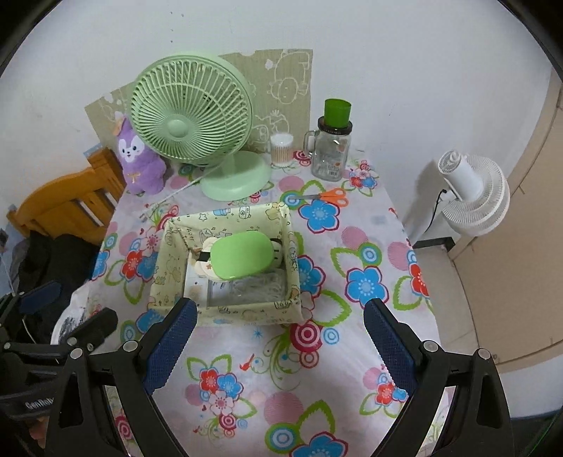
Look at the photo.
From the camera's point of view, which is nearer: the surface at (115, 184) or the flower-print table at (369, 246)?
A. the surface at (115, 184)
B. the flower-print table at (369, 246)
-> B
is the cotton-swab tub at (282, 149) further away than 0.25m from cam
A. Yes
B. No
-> A
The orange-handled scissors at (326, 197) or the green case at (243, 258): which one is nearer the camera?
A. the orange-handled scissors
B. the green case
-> B
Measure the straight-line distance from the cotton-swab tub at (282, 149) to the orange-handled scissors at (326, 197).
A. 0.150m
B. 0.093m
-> A
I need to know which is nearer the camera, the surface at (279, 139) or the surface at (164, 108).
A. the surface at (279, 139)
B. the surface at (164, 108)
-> B
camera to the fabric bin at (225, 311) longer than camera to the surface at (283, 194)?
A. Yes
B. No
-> B
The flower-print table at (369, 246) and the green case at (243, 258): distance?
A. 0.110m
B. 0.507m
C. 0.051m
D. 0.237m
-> D
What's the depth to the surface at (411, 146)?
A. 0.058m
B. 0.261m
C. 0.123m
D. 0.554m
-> D
